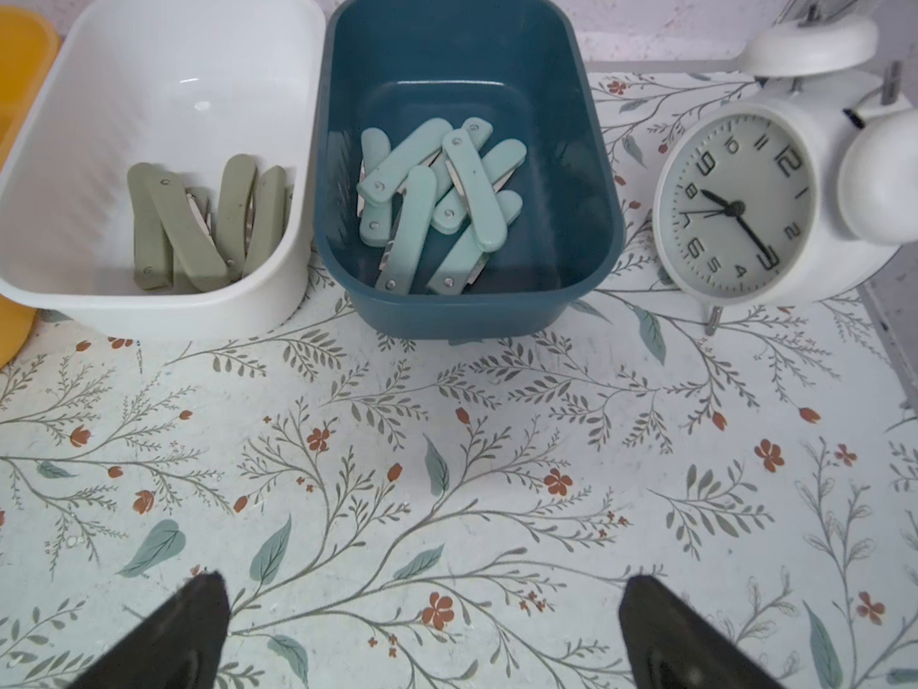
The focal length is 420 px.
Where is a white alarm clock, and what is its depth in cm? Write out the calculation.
Pixel: (820, 174)
Edge pixels: (749, 45), (890, 257)
Size in pixels = √((890 - 749)² + (257 - 45)²) = 255 px
True size ≈ 11.6 cm
Depth = focal length × true size / size in pixels = 420 × 11.6 / 255 = 19.1 cm
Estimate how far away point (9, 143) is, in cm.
23.3
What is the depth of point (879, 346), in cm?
27.3
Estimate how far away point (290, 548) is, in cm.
22.2
